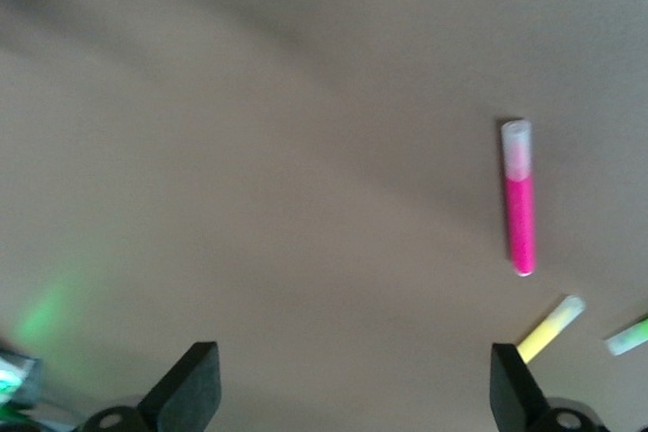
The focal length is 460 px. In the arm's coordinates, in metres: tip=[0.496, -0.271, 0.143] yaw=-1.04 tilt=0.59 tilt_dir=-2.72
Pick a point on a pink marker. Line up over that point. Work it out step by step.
Pink marker: pixel (516, 132)
Spot straight below the gripper: (383, 143)
Error right in the picture ≈ 0.077 m
Error up in the picture ≈ 0.013 m
Picture right, in the arm's axes = (cos(yaw), sin(yaw)) = (cos(-1.04), sin(-1.04)) = (0.506, -0.862)
Picture up, in the arm's axes = (-sin(yaw), cos(yaw)) = (0.862, 0.506)
Move = error right × picture right + error up × picture up = 0.077 × (0.506, -0.862) + 0.013 × (0.862, 0.506) = (0.050, -0.060) m
Target = tip + move = (0.496, -0.271) + (0.050, -0.060) = (0.546, -0.331) m
Distance to move = √(0.050² + (-0.060)²) = 0.078 m
Lined up to begin with (within 0.02 m)? 0.078 ≥ 0.02, so no
